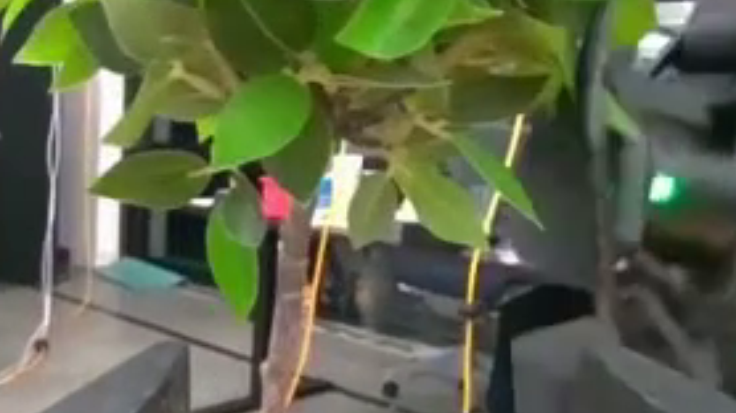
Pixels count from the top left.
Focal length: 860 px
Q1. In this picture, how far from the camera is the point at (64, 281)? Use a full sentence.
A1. The point at (64, 281) has a depth from the camera of 422.2 centimeters.

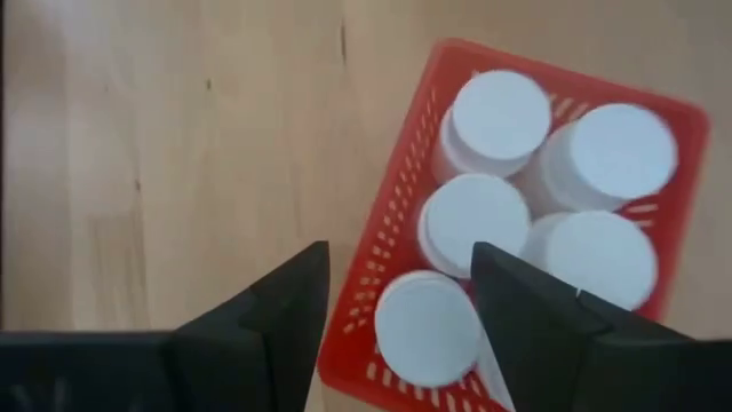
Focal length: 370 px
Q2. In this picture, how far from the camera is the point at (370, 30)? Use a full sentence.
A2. The point at (370, 30) has a depth from the camera of 22.2 centimeters.

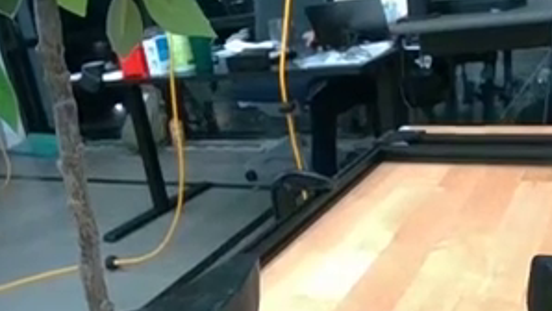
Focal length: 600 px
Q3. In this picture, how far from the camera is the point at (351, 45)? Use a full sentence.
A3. The point at (351, 45) has a depth from the camera of 246.5 centimeters.

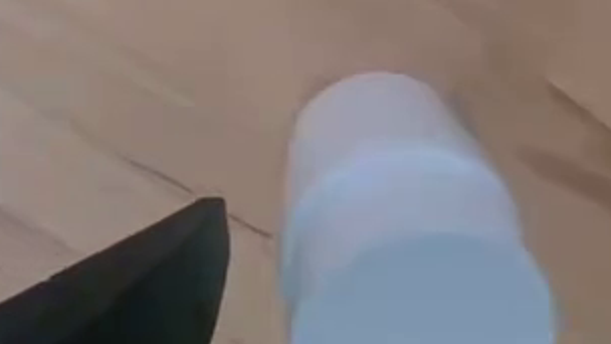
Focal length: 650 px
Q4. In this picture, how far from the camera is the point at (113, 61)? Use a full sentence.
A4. The point at (113, 61) has a depth from the camera of 14.7 centimeters.

